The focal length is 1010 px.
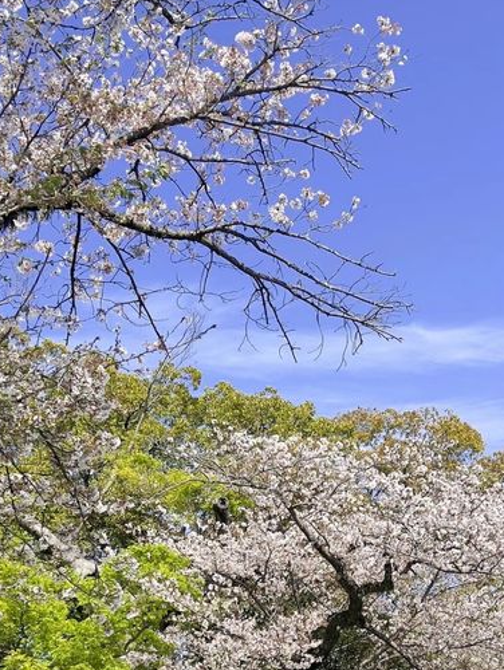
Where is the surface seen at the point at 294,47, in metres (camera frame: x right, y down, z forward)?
(0.26, -1.82, 6.57)

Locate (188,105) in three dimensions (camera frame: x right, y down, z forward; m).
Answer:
(-0.42, -1.51, 6.74)

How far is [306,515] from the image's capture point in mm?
12657

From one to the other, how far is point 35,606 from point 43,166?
19.5 feet

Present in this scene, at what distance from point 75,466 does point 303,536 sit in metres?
6.02

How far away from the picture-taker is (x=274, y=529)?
1339 cm

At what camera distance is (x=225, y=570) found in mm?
12982

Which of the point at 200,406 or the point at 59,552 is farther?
the point at 200,406

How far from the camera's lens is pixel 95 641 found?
418 inches

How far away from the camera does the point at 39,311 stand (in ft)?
22.9

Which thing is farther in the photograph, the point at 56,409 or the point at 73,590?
the point at 73,590

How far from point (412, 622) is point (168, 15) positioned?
8913 mm

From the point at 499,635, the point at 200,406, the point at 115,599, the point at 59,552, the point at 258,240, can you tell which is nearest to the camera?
the point at 258,240

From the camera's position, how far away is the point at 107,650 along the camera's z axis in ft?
35.6

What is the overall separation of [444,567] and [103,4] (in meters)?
8.53

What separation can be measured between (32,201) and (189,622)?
8237 millimetres

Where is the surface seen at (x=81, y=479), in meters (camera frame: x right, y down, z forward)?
(-1.51, 1.27, 8.75)

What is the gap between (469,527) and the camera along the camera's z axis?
491 inches

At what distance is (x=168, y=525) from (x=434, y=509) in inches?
162

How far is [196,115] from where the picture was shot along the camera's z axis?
251 inches

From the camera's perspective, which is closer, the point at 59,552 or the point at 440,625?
the point at 59,552

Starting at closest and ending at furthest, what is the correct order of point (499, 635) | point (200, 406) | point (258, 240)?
1. point (258, 240)
2. point (499, 635)
3. point (200, 406)

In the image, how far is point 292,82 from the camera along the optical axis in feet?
21.2
